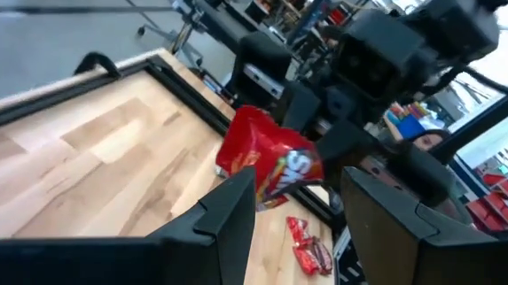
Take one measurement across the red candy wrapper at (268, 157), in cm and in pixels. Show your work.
Real size ≈ 5.4 cm
Edge pixels: (233, 119), (296, 188)
Size in the image = √((296 − 233)² + (188 − 119)²) = 93 px
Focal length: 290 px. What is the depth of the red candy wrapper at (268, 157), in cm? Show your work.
Distance from the camera = focal length × real size ÷ size in the image = 290 × 5.4 ÷ 93 = 16.8 cm
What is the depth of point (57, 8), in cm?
203.6
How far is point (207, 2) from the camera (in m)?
1.069
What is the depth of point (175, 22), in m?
3.289
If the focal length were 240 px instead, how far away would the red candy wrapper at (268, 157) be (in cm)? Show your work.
Distance from the camera = focal length × real size ÷ size in the image = 240 × 5.4 ÷ 93 = 13.9 cm
